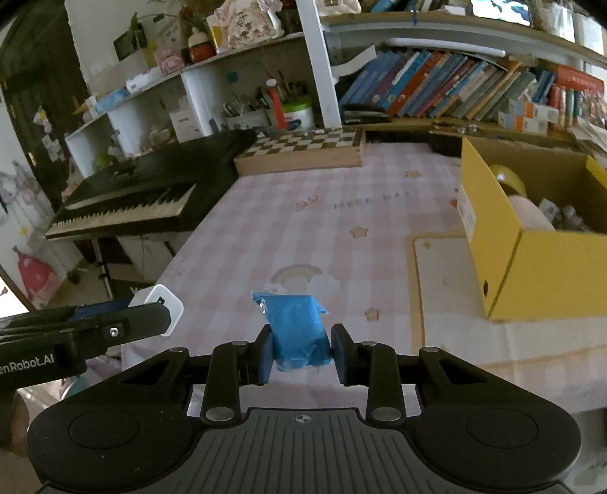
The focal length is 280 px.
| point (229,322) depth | 31.1 centimeters |
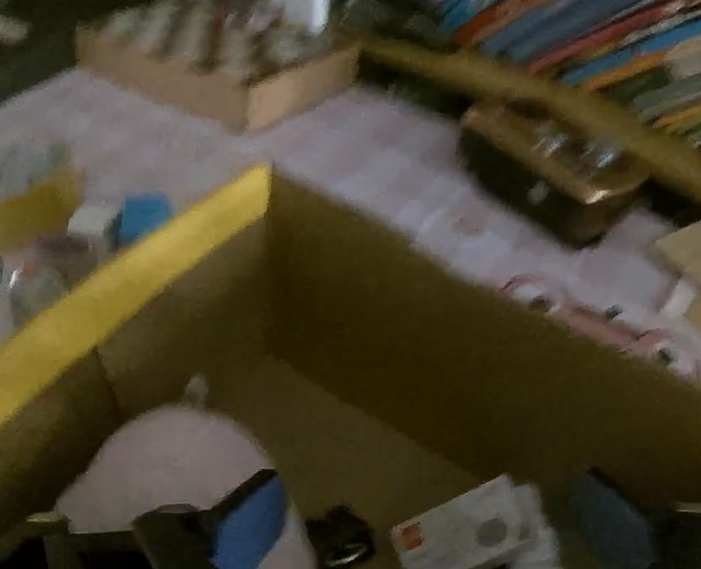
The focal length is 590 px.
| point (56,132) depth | 47.7 centimeters |
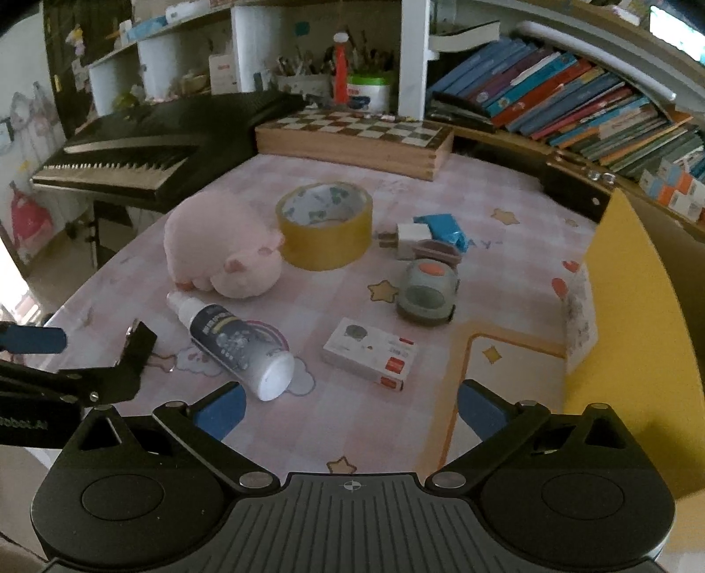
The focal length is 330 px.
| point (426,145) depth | 37.7 centimeters |
